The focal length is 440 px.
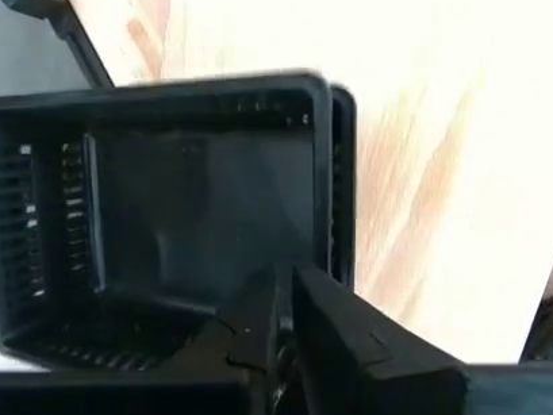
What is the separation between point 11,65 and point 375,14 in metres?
1.460

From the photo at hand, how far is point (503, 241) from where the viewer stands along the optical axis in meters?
0.202

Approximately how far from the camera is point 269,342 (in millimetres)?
66

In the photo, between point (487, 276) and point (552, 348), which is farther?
point (552, 348)

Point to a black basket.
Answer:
[154, 216]

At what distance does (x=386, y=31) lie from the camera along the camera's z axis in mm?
196

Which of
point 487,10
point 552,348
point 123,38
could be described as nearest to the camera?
point 487,10

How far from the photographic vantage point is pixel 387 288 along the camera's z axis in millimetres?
218

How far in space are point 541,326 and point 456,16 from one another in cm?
22.6

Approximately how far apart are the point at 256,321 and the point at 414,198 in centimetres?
15.1

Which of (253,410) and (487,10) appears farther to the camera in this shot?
(487,10)

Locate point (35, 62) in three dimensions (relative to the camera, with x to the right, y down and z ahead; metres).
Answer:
(-0.740, -0.444, 1.287)

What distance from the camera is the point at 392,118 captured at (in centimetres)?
20.2

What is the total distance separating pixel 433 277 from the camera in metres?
0.212

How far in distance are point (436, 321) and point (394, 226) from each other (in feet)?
0.162

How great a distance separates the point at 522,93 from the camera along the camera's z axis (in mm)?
188

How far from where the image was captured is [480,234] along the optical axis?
20.3 cm

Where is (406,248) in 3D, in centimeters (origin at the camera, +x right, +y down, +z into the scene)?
(6.1, 1.9, 21.2)
